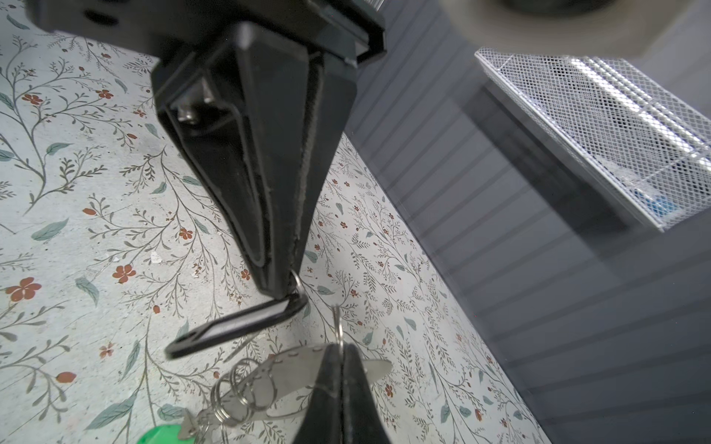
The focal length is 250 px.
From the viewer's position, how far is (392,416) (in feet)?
1.102

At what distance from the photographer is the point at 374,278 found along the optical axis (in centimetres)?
47.9

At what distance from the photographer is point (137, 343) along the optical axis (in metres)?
0.230

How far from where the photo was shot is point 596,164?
1.214 feet

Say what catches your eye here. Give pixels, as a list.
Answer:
- flat grey metal keyring (296, 369)
- bright green plastic tag (159, 436)

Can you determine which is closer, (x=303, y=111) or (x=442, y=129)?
(x=303, y=111)

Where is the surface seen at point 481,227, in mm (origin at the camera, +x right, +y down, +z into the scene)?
(337, 26, 601)

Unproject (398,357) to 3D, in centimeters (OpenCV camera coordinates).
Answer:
(9.0, 21.3, 39.9)

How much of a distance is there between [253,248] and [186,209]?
299mm

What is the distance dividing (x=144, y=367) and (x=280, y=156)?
262mm

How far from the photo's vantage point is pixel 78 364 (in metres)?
0.202

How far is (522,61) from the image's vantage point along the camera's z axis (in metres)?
0.438

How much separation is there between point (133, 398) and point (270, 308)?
22.2 centimetres

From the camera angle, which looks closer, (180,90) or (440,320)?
(180,90)

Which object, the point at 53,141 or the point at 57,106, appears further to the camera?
the point at 57,106

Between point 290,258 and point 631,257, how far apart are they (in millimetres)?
638

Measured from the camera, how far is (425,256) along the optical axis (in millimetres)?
649

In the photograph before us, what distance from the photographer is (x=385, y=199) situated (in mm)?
705
